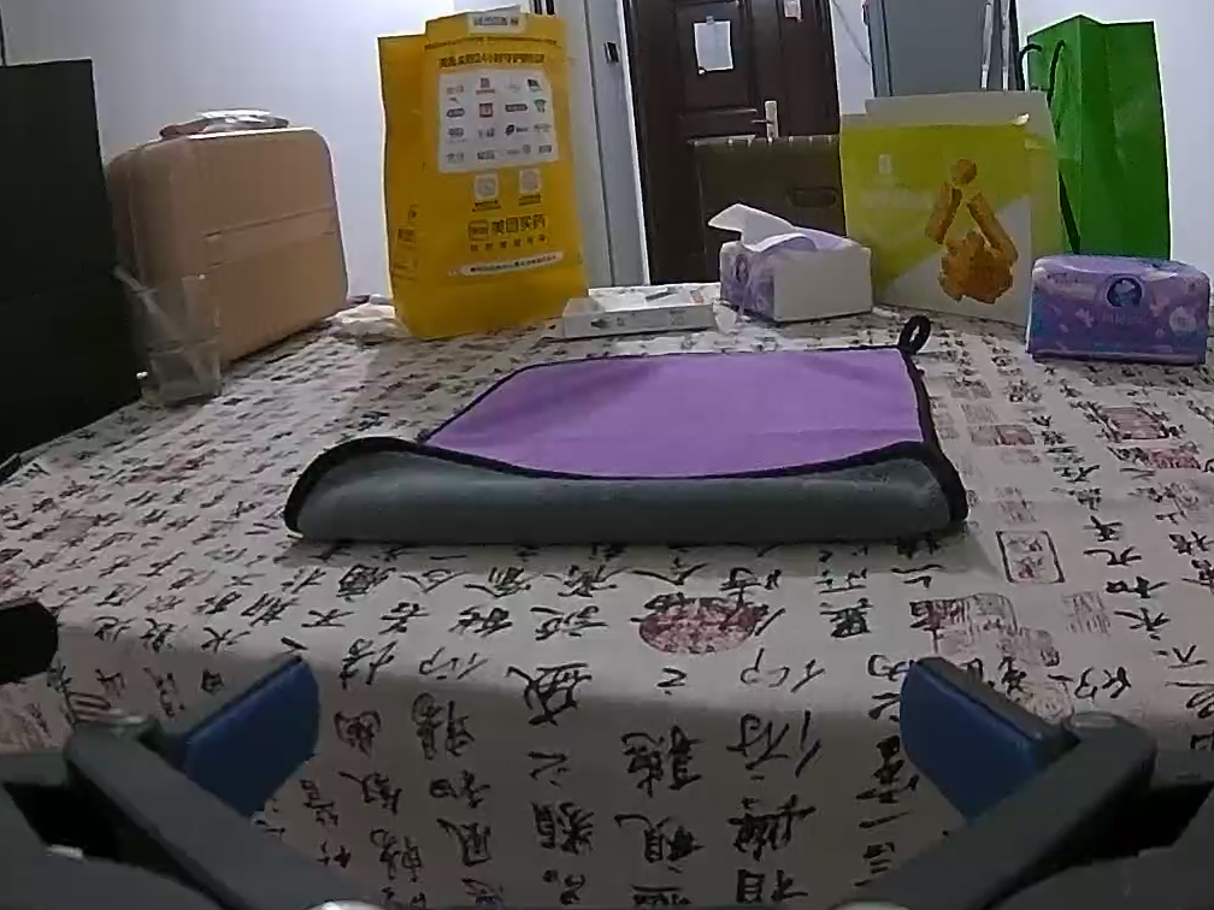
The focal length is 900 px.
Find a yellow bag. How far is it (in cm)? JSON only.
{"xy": [479, 195], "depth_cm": 80.3}
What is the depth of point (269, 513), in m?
0.45
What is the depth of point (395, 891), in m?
0.32
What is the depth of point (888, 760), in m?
0.24
